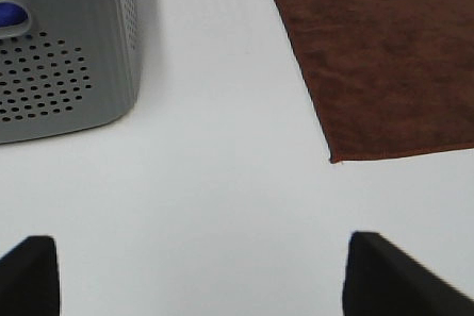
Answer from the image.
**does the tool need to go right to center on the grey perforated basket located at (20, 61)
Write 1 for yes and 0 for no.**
0

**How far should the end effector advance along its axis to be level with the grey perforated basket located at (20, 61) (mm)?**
About 285 mm.

